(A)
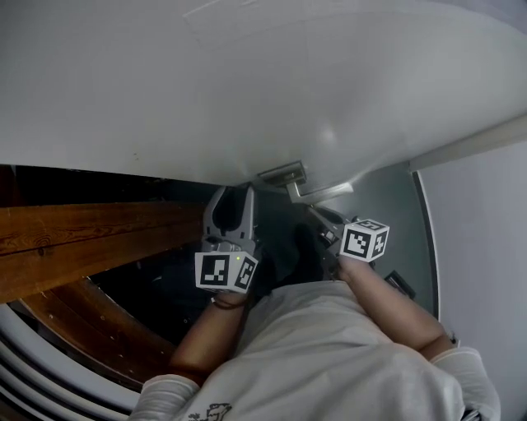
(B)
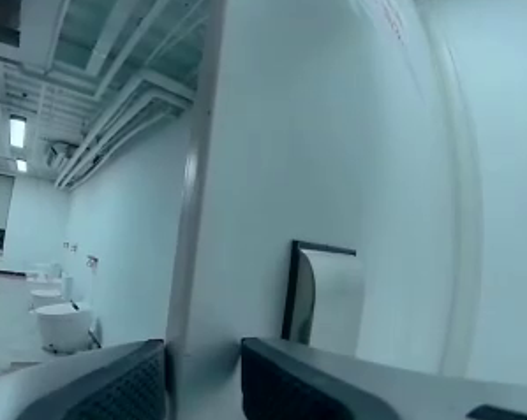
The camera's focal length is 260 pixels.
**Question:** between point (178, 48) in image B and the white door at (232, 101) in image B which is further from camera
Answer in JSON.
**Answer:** {"estimate": "point (178, 48) in image B"}

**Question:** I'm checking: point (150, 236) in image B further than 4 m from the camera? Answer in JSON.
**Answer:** {"estimate": false}

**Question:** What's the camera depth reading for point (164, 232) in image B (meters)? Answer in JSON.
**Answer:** {"estimate_m": 2.04}

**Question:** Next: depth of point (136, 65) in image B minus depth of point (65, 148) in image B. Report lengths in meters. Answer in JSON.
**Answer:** {"estimate_m": -1.34}

